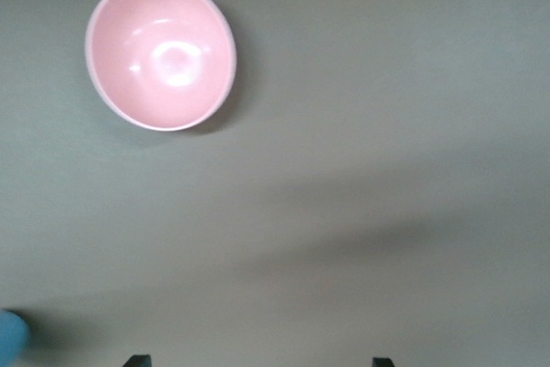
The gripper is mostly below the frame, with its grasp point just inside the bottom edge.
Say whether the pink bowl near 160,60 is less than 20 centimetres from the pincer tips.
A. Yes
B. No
B
